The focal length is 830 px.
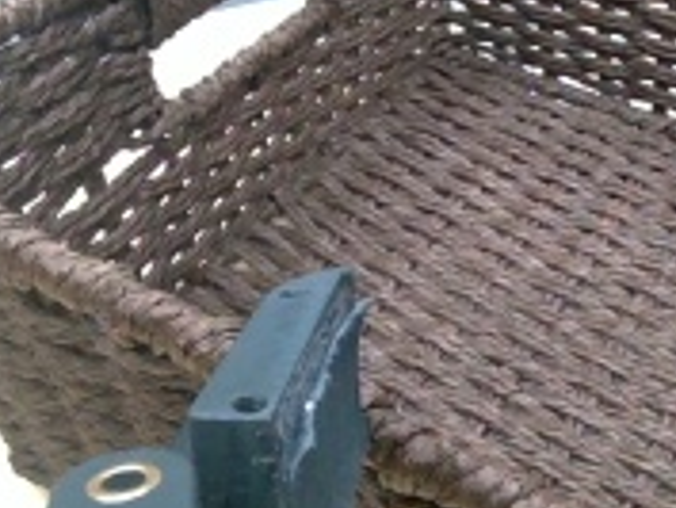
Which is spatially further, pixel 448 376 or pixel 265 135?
pixel 265 135

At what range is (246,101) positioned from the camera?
31.0cm

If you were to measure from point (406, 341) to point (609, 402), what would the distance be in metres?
0.067

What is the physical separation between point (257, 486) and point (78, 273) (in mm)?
103

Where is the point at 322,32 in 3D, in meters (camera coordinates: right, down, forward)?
(-0.005, -0.085, 0.328)

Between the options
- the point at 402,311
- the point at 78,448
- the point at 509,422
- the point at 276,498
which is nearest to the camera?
the point at 276,498

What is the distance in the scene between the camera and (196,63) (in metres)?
0.426

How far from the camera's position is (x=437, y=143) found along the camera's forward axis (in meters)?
0.339

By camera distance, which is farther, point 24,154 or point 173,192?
point 173,192

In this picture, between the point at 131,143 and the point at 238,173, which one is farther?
the point at 238,173

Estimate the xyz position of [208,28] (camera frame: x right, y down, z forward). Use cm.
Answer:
(-6.5, -11.7, 44.9)

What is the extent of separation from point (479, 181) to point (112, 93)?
134 millimetres

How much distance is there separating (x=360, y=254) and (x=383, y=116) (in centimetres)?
8.0

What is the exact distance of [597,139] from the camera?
33.2 cm

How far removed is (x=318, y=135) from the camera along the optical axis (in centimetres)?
33.5

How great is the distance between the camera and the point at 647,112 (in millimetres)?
342

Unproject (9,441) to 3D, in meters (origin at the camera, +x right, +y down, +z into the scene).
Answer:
(-0.091, 0.053, 0.247)

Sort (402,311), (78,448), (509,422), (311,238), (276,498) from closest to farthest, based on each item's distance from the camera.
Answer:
(276,498) → (78,448) → (509,422) → (402,311) → (311,238)

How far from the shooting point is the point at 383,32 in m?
0.352

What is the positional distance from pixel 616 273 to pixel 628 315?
0.019 m

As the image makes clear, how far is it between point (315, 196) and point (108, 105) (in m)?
0.084

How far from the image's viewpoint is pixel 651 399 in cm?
24.1

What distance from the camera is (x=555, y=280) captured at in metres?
0.280
